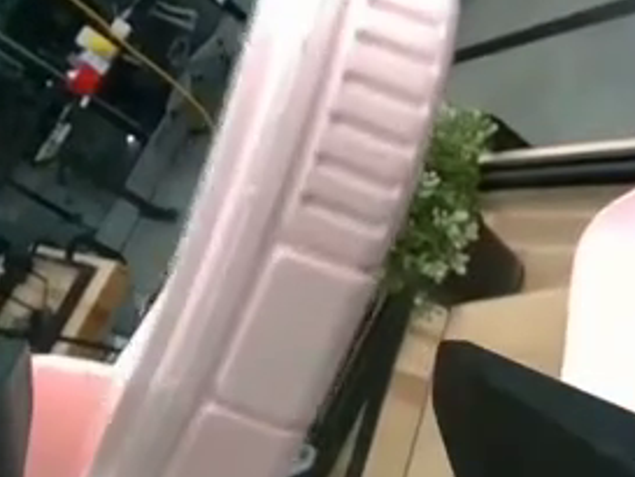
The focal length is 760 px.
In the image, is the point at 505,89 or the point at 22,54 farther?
the point at 22,54

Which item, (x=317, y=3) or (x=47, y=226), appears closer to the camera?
(x=317, y=3)

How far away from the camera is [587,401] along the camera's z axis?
0.09 m

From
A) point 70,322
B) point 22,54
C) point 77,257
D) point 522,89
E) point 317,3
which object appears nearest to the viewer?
point 317,3

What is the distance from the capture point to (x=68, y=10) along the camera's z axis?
4363 millimetres

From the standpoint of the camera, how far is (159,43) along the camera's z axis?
4.51m

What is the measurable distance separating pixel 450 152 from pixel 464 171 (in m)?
0.02

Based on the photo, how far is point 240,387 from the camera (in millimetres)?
106

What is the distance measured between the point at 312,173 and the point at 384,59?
18 mm

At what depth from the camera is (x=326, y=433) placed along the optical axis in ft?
2.23

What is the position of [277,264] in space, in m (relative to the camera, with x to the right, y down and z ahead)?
(-0.006, 0.003, 0.103)

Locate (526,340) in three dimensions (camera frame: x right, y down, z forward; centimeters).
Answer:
(9.7, 4.9, 38.3)

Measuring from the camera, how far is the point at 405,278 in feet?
1.73

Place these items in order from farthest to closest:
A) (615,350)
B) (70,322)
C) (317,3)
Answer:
(70,322) > (615,350) > (317,3)

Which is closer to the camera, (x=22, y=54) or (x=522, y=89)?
(x=522, y=89)

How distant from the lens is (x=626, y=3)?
220.4cm

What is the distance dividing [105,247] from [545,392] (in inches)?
70.95

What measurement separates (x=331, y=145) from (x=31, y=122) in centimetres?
464.6

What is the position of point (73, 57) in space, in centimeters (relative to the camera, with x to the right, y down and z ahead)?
(-138.0, -103.1, 413.1)

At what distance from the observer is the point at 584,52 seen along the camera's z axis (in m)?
2.22

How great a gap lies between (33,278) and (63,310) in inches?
17.96

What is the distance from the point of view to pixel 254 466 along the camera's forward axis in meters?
0.11
